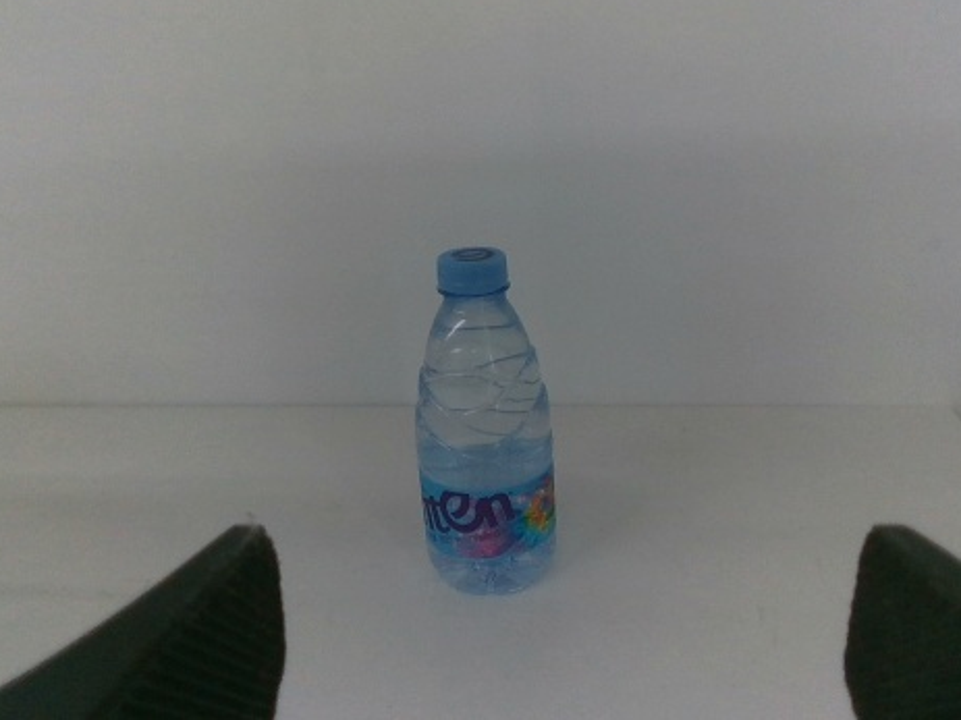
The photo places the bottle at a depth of 17 inches.
